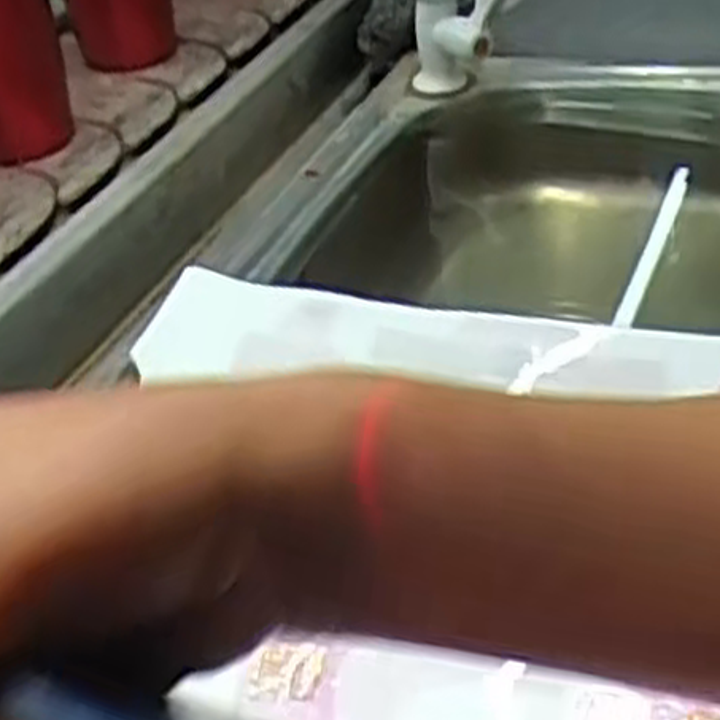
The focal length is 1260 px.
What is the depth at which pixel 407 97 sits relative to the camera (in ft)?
3.13

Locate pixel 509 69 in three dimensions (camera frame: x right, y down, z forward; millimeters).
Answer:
(112, -219, 948)

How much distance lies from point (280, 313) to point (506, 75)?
0.40 m

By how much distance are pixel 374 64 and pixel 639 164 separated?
0.23 metres

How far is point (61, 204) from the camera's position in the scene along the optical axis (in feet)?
2.62

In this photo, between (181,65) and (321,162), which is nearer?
(321,162)

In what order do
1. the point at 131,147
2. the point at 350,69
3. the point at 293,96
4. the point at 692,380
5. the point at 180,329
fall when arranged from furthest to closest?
the point at 350,69 > the point at 293,96 > the point at 131,147 > the point at 180,329 > the point at 692,380

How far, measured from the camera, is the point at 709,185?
0.89 metres

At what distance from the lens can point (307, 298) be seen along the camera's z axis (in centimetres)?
62.9

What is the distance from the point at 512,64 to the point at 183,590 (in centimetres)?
78.6

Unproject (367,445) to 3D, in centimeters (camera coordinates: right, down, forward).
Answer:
(0.2, 1.6, 24.2)

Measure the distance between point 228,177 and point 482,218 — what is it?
18.5 centimetres

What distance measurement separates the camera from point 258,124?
0.90m

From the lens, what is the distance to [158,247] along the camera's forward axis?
0.79 metres

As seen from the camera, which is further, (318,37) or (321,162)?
(318,37)

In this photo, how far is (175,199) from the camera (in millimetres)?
813

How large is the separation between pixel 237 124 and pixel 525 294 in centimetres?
26.2

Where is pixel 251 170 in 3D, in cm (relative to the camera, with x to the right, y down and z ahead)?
(-7.8, -13.8, 92.3)

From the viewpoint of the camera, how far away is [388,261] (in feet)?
3.04

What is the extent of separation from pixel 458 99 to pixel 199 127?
211 mm

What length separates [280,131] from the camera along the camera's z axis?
94.9 cm

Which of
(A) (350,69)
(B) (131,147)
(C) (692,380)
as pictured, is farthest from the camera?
(A) (350,69)
